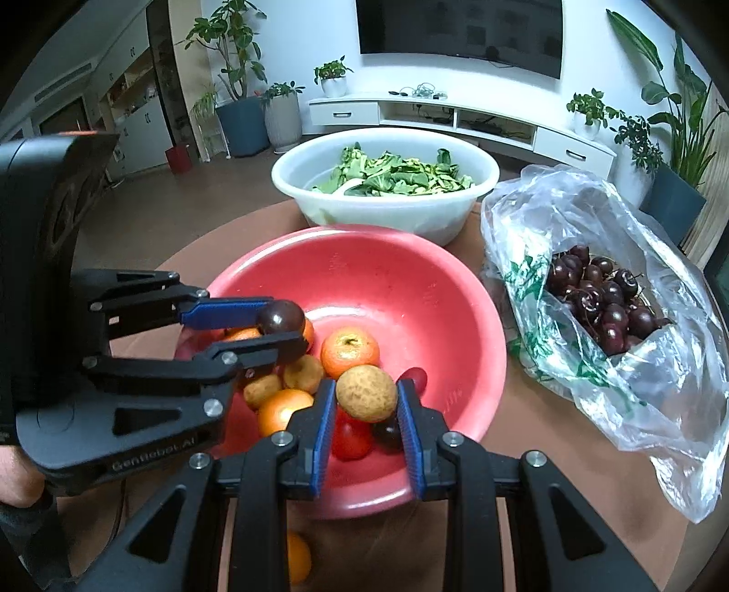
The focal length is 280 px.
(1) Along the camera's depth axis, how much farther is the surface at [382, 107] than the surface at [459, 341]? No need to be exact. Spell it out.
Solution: one hundred twenty-eight centimetres
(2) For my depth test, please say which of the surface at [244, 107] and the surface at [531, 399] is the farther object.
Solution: the surface at [244, 107]
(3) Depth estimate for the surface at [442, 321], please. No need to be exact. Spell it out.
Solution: eighteen centimetres
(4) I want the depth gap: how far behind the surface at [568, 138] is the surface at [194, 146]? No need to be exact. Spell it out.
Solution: one hundred ten centimetres
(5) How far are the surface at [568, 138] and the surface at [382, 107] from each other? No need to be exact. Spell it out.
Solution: one hundred eighteen centimetres
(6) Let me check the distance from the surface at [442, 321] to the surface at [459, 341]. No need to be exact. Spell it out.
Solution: two centimetres
